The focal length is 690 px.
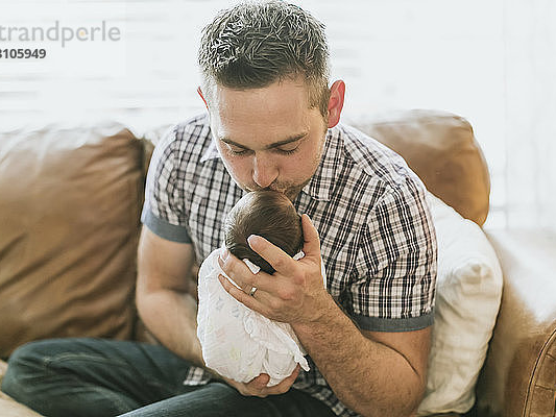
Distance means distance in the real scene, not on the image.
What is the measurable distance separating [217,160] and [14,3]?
3.67ft

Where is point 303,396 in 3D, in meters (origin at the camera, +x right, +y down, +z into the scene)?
(0.05, 0.39, 1.42)

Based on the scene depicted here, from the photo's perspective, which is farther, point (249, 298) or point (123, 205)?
point (123, 205)

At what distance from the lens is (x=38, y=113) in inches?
87.3

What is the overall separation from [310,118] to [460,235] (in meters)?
0.54

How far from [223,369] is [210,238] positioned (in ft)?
1.06

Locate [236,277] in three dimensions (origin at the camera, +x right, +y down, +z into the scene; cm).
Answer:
(-7, 12, 117)

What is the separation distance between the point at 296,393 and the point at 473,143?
813mm

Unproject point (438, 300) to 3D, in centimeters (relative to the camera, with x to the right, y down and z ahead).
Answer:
(34, 20, 146)

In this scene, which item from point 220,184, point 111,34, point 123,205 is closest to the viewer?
point 220,184

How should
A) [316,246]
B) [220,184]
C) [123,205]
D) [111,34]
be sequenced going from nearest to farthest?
[316,246], [220,184], [123,205], [111,34]

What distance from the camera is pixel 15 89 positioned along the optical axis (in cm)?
221

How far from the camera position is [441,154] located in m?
1.74

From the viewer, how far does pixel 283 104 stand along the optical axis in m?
1.16

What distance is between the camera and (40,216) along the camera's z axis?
1.72 m

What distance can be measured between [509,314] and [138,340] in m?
0.93

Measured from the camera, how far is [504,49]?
7.12ft

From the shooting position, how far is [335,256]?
4.53 feet

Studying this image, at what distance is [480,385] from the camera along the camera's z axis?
1.45 metres

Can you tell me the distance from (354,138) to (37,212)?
0.83 meters

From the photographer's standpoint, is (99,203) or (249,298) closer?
(249,298)

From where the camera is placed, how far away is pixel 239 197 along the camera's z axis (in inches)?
58.3

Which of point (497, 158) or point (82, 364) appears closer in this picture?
point (82, 364)
